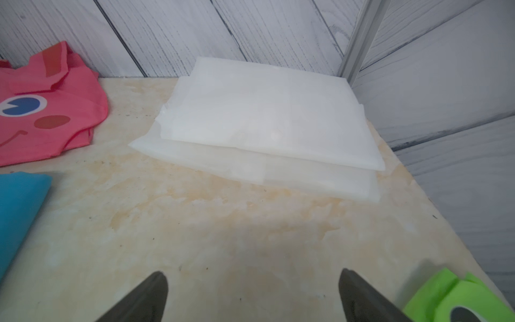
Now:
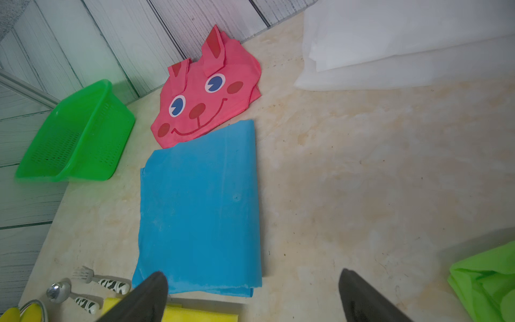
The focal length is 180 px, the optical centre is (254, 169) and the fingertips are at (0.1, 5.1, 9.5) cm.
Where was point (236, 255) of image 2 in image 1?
out of view
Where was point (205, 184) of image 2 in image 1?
out of view
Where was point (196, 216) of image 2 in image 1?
out of view
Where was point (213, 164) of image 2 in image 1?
out of view
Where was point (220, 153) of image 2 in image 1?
out of view
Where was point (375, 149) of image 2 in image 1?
[201, 251]
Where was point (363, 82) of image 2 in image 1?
[207, 165]
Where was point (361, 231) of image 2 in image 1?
out of view
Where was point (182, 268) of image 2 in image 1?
out of view
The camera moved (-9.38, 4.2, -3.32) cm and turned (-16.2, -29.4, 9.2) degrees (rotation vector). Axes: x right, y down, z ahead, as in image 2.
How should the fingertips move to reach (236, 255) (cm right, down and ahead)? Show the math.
In image 1: out of view, so can't triangulate
Estimated depth: about 21.7 cm
Right of the camera: about -2.1 cm
Down from the camera: about 9.6 cm
From the fingertips = (right, down, depth) - fingertips = (-2.1, 9.6, 21.7) - (0.1, 5.1, 9.5) = (-2.2, 4.5, 12.2) cm
Between the fingers? no
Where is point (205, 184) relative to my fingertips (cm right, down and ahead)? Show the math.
In image 1: out of view, so can't triangulate
Estimated depth: about 28.4 cm
Right of the camera: about -7.7 cm
Down from the camera: about 2.2 cm
From the fingertips = (right, down, depth) - fingertips = (-7.7, 2.2, 28.4) - (0.1, 5.1, 9.5) = (-7.8, -2.9, 18.9) cm
Between the fingers? no
